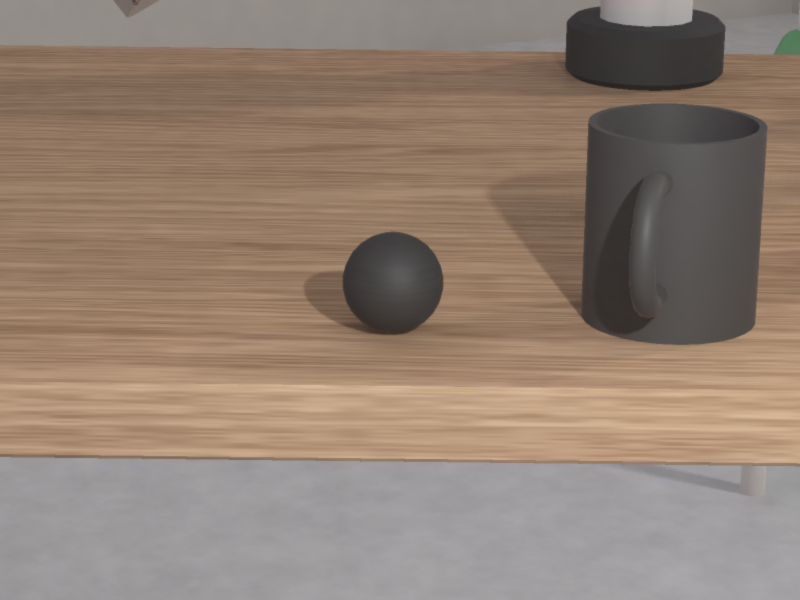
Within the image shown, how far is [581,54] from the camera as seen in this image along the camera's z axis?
52.85 inches

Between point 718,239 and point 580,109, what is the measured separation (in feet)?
1.34

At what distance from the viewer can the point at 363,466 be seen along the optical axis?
265.0 cm

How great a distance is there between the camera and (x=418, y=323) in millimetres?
893

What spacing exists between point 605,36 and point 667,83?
45 mm

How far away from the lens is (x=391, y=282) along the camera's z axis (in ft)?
2.88

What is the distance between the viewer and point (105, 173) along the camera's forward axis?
1.13m

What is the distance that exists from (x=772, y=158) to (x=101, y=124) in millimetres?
359

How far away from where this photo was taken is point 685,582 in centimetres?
235.5

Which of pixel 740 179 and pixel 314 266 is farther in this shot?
pixel 314 266

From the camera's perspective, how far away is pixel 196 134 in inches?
47.81

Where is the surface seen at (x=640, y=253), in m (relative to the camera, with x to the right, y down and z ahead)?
(0.089, -0.017, 0.846)

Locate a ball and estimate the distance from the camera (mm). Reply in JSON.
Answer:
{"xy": [393, 282], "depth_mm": 879}

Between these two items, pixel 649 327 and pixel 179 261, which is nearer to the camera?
pixel 649 327

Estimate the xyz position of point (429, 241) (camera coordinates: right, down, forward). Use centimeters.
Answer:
(1.3, -2.6, 102.6)

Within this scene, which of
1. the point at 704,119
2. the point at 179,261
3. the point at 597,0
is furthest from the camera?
the point at 597,0

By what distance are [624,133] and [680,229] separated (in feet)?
0.22

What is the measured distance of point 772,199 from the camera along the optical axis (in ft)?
3.62
